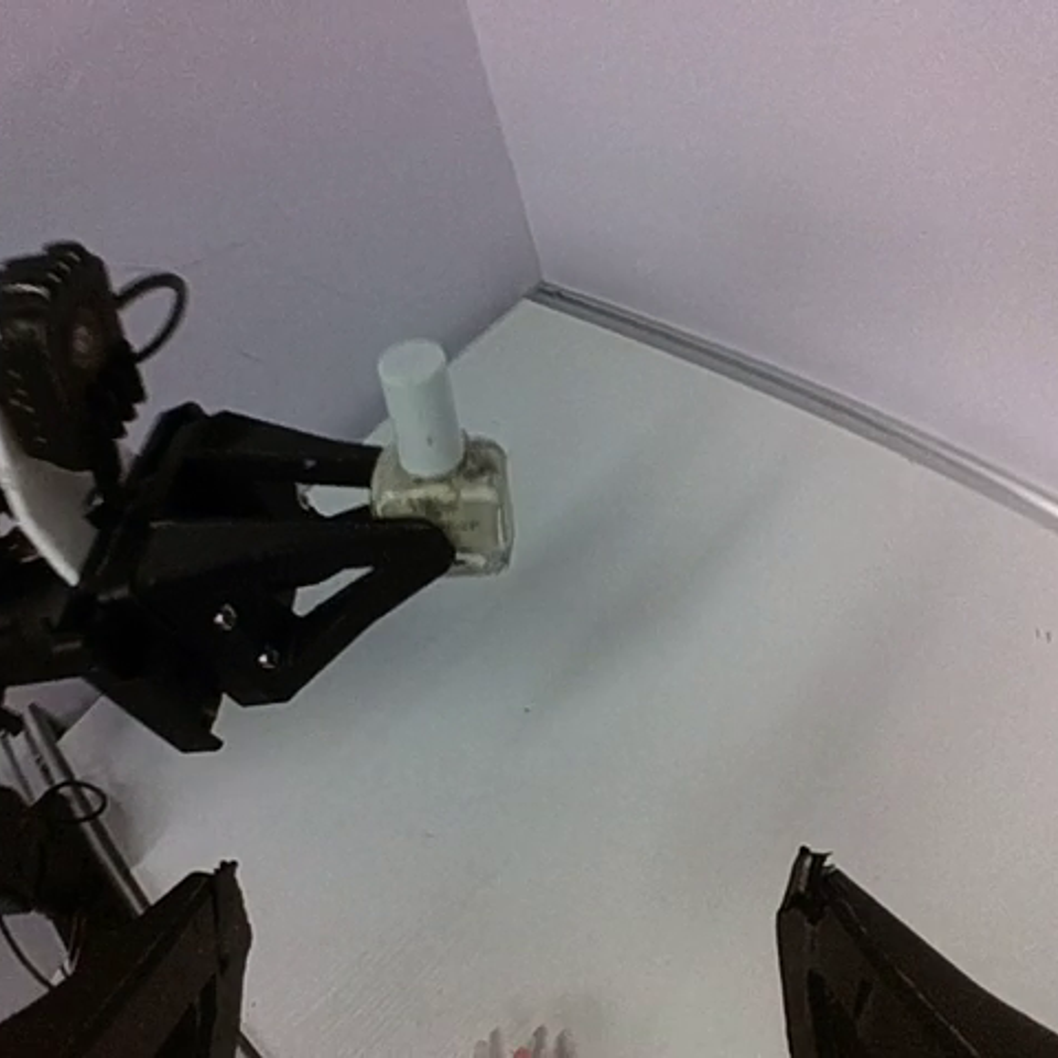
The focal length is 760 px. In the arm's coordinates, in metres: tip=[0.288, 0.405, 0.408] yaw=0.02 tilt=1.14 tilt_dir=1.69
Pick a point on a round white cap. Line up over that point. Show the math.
Round white cap: at (415, 380)
Going straight down, the gripper lands at: (668, 1006)
Error right in the picture ≈ -0.023 m
Error up in the picture ≈ 0.110 m
Picture right, in the arm's axes = (cos(yaw), sin(yaw)) = (cos(0.02), sin(0.02)) = (1.000, 0.020)
Picture up, in the arm's axes = (-sin(yaw), cos(yaw)) = (-0.020, 1.000)
Move = error right × picture right + error up × picture up = -0.023 × (1.000, 0.020) + 0.110 × (-0.020, 1.000) = (-0.025, 0.110) m
Target = tip + move = (0.288, 0.405) + (-0.025, 0.110) = (0.263, 0.515) m
Length of the move = √((-0.025)² + 0.110²) = 0.113 m
Lined up before moving (within 0.02 m)? 0.113 ≥ 0.02, so no
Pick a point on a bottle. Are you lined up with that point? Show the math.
Bottle: at (439, 474)
Going straight down, the gripper lands at: (668, 1006)
Error right in the picture ≈ -0.026 m
Error up in the picture ≈ 0.107 m
Picture right, in the arm's axes = (cos(yaw), sin(yaw)) = (cos(0.02), sin(0.02)) = (1.000, 0.020)
Picture up, in the arm's axes = (-sin(yaw), cos(yaw)) = (-0.020, 1.000)
Move = error right × picture right + error up × picture up = -0.026 × (1.000, 0.020) + 0.107 × (-0.020, 1.000) = (-0.028, 0.106) m
Target = tip + move = (0.288, 0.405) + (-0.028, 0.106) = (0.260, 0.511) m
Length of the move = √((-0.028)² + 0.106²) = 0.110 m
Lined up (within 0.02 m)? 0.110 ≥ 0.02, so no
